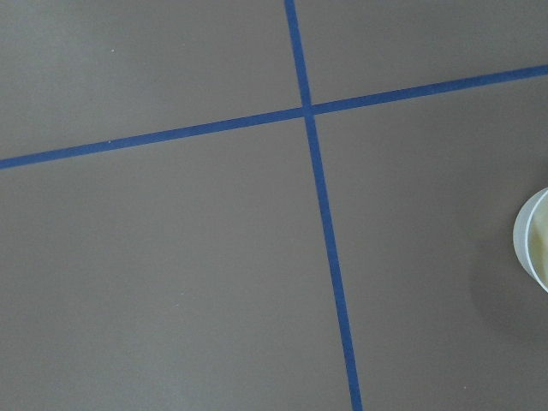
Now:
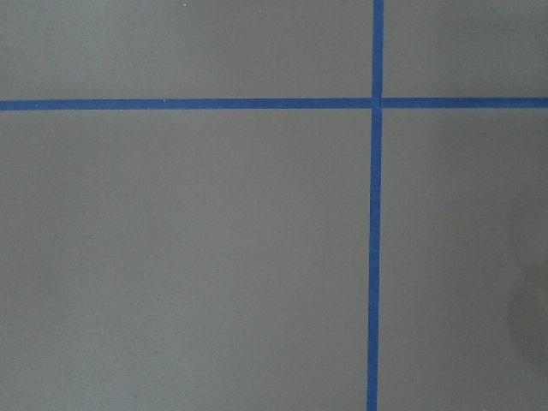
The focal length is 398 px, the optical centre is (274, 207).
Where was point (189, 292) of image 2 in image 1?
[187, 298]
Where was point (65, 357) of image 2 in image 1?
[73, 373]
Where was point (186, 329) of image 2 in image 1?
[187, 334]
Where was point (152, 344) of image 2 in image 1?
[156, 352]
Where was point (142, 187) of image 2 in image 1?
[130, 199]
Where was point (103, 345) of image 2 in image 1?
[108, 358]
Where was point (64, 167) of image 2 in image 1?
[53, 188]
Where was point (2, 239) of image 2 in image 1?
[1, 264]
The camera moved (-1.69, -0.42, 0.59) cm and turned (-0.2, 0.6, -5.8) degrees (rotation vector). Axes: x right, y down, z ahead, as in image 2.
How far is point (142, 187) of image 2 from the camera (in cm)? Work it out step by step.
Same point in image 1: (130, 199)
Lens distortion: small
Without the rotation = (130, 199) rotated by (0.2, -0.6, 5.8) degrees = (127, 183)
Shift in x = 127 - 142 = -15 px
Pixels from centre = 127 - 274 = -147 px
Depth = (focal length × move right - pixels from centre × move ahead) / shift = (398 × (-1.69) - (-147) × 0.59) / (-15) = (-672.62 - (-86.73)) / (-15) = -585.89 / (-15) = 39.1 cm
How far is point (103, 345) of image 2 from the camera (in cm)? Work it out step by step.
Same point in image 1: (108, 358)
Lens distortion: small
Without the rotation = (108, 358) rotated by (0.2, -0.6, 5.8) degrees = (89, 339)
Shift in x = 89 - 103 = -14 px
Pixels from centre = 89 - 274 = -185 px
Depth = (focal length × move right - pixels from centre × move ahead) / shift = (398 × (-1.69) - (-185) × 0.59) / (-14) = (-672.62 - (-109.15)) / (-14) = -563.47 / (-14) = 40.2 cm
